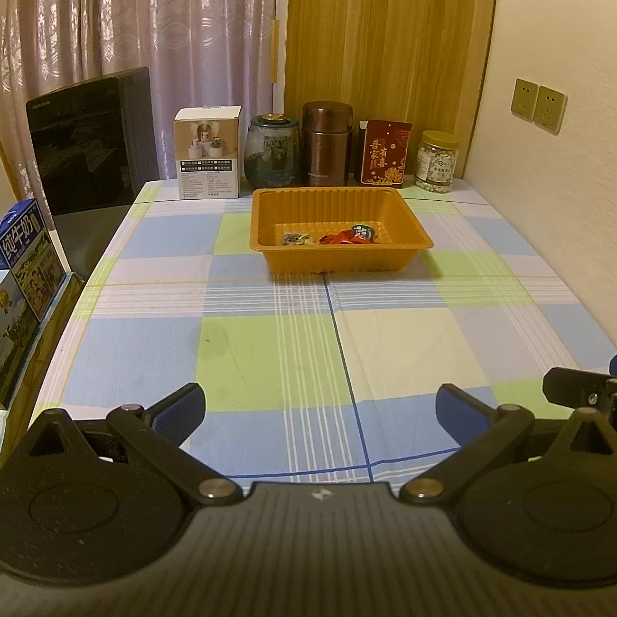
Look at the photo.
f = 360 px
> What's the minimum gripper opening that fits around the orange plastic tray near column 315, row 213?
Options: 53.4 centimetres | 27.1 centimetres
27.1 centimetres
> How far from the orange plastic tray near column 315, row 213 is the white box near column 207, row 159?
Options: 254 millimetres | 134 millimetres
254 millimetres
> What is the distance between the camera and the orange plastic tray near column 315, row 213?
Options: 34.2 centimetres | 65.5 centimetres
65.5 centimetres
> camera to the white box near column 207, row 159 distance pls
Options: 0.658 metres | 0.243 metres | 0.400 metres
0.658 metres
